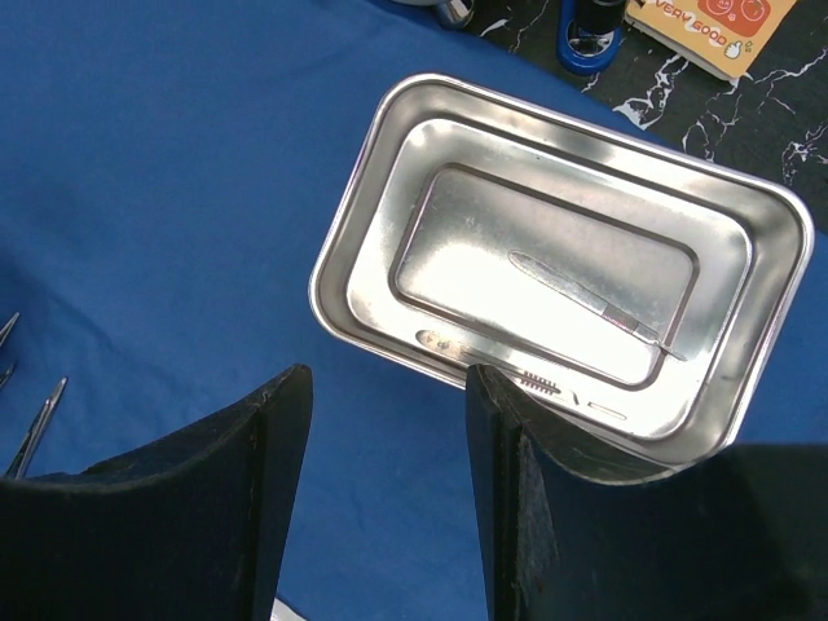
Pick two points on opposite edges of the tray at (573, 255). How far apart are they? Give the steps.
Physical size ≈ 23.7 cm
Edges: (348, 183), (771, 345)
Apparent size = sqrt((771 - 348)^2 + (345 - 183)^2) = 453 px
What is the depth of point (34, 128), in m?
0.366
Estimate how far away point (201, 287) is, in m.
0.344
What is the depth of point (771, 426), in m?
0.291
